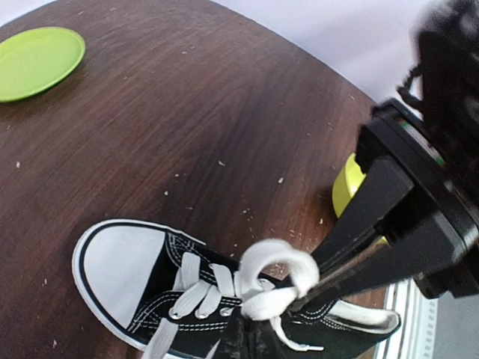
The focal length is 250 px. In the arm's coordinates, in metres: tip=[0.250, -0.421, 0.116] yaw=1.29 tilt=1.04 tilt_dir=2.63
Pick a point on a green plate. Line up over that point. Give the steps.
Green plate: pixel (43, 57)
Going straight down, the gripper lands at: (210, 321)
Error right in the image ~ -0.247 m
Error up in the image ~ 0.251 m
Image right, in the arm's axes = (cos(yaw), sin(yaw)) = (cos(1.29), sin(1.29)) = (0.277, 0.961)
Image up, in the arm's axes = (-sin(yaw), cos(yaw)) = (-0.961, 0.277)
Move = error right * image right + error up * image up = -0.247 * (0.277, 0.961) + 0.251 * (-0.961, 0.277) = (-0.310, -0.168) m
Goal = tip + move = (0.250, -0.421) + (-0.310, -0.168) = (-0.060, -0.589) m
Length of the move = sqrt((-0.310)**2 + (-0.168)**2) = 0.353 m
Lined up to begin with (within 0.02 m)? 0.353 >= 0.02, so no
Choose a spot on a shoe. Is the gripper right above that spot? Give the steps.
Shoe: pixel (147, 277)
Going straight down, the gripper lands at: (210, 321)
Error right in the image ~ -0.043 m
Error up in the image ~ 0.024 m
Image right, in the arm's axes = (cos(yaw), sin(yaw)) = (cos(1.29), sin(1.29)) = (0.277, 0.961)
Image up, in the arm's axes = (-sin(yaw), cos(yaw)) = (-0.961, 0.277)
Move = error right * image right + error up * image up = -0.043 * (0.277, 0.961) + 0.024 * (-0.961, 0.277) = (-0.035, -0.035) m
Goal = tip + move = (0.250, -0.421) + (-0.035, -0.035) = (0.215, -0.456) m
Length of the move = sqrt((-0.035)**2 + (-0.035)**2) = 0.049 m
Lined up (within 0.02 m)? 0.049 >= 0.02, so no
